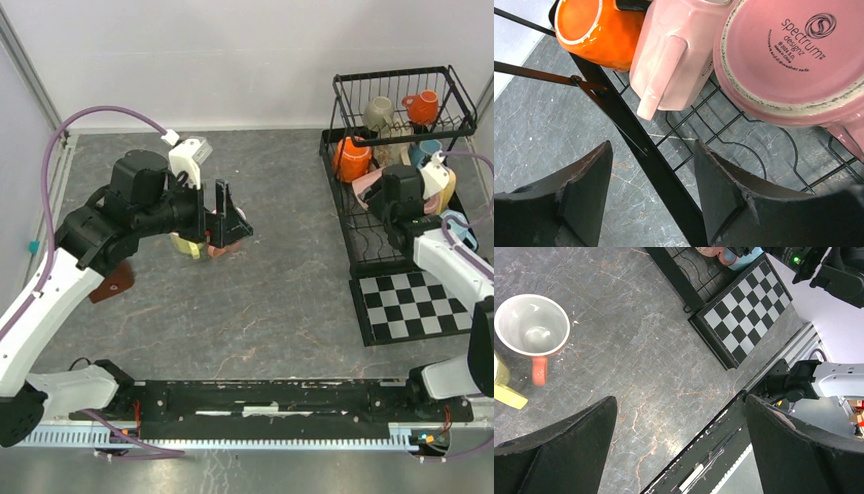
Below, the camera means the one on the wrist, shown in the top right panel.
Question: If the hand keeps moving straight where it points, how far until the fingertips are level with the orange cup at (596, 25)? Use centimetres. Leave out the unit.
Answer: 13.2

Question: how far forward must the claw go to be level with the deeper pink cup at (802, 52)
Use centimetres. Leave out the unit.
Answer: 1.5

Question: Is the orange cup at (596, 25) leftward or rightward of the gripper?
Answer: left

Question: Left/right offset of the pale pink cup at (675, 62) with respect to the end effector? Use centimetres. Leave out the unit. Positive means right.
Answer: 1.9

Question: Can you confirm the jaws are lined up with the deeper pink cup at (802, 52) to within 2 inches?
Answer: No.

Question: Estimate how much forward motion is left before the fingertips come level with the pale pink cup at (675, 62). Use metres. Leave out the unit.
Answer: 0.072

